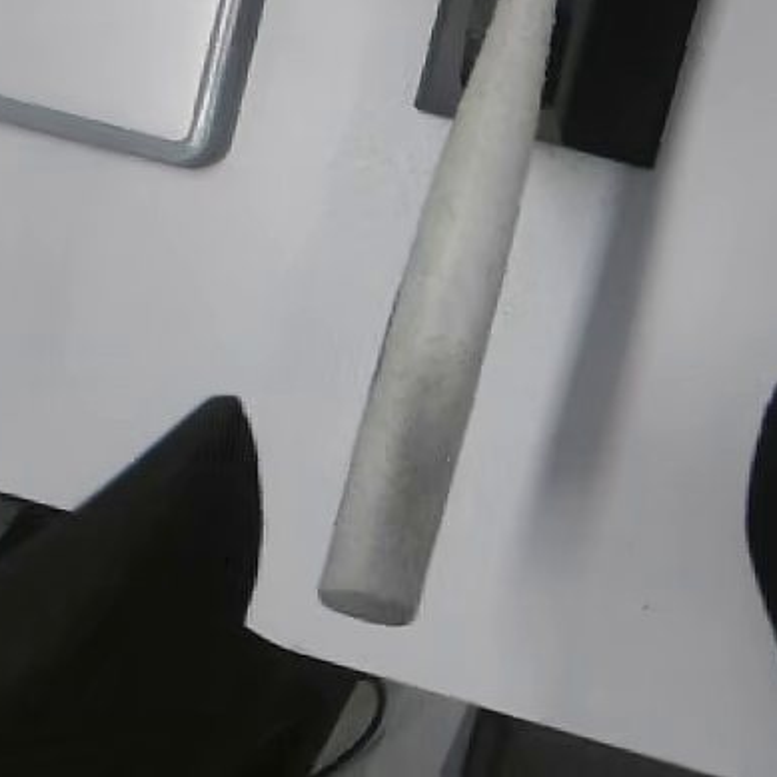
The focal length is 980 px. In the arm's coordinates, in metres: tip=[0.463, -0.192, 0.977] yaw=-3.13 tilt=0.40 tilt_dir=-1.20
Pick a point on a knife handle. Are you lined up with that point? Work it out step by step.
Knife handle: at (444, 282)
Where the gripper would land: (584, 309)
Offset right in the image ≈ -0.017 m
Offset up in the image ≈ 0.020 m
Image right, in the arm's axes = (cos(yaw), sin(yaw)) = (cos(-3.13), sin(-3.13)) = (-1.000, -0.012)
Image up, in the arm's axes = (-sin(yaw), cos(yaw)) = (0.012, -1.000)
Move = offset right × image right + offset up × image up = -0.017 × (-1.000, -0.012) + 0.020 × (0.012, -1.000) = (0.017, -0.020) m
New position = tip + move = (0.463, -0.192) + (0.017, -0.020) = (0.480, -0.212) m
Distance to move = √(0.017² + (-0.020)²) = 0.026 m
Lined up (within 0.02 m)? 0.026 ≥ 0.02, so no
